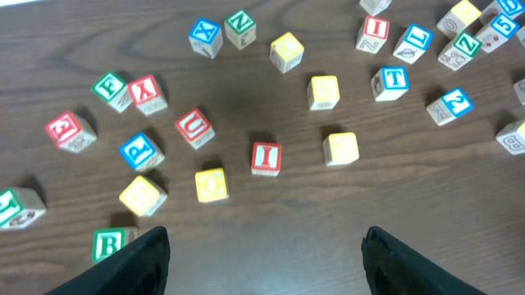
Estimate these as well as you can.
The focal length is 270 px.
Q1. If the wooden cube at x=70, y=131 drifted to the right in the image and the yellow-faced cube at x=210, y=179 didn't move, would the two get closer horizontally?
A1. yes

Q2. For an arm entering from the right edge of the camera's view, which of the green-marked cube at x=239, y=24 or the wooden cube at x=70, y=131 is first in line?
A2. the green-marked cube

